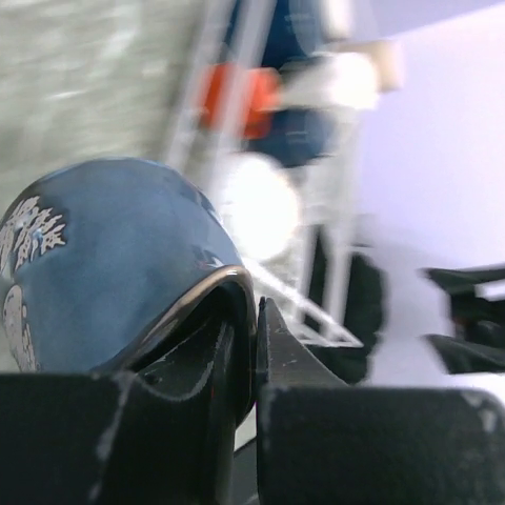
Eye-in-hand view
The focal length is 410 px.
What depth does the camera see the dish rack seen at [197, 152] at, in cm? Around 45.6 centimetres
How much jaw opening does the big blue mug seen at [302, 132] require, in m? Around 0.066 metres
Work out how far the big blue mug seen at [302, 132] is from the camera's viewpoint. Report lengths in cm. Around 41.6 centimetres
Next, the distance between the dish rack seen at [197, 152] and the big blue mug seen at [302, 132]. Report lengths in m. Around 0.120 metres
